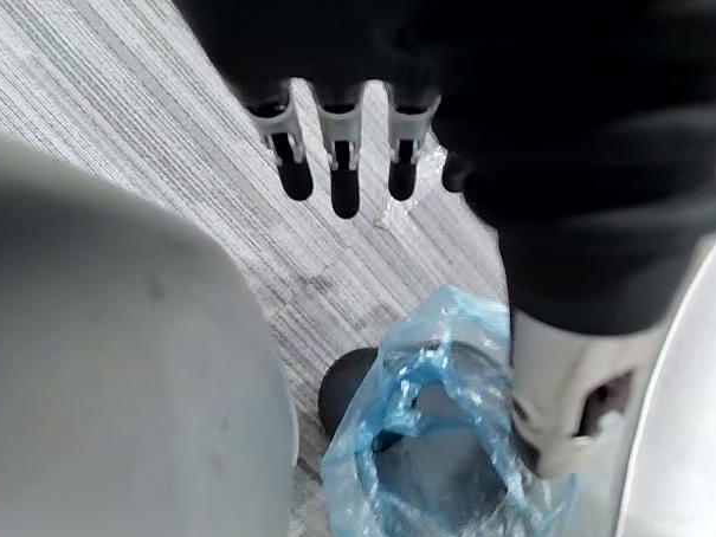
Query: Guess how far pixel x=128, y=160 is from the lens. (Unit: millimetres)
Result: 517 millimetres
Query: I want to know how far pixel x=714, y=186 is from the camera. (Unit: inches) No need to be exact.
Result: 2 inches
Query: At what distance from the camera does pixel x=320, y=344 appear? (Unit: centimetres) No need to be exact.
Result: 57 centimetres
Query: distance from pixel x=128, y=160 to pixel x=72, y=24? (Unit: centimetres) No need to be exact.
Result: 21 centimetres
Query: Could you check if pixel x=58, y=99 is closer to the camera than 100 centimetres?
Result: yes
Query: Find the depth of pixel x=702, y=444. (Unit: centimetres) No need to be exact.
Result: 35 centimetres
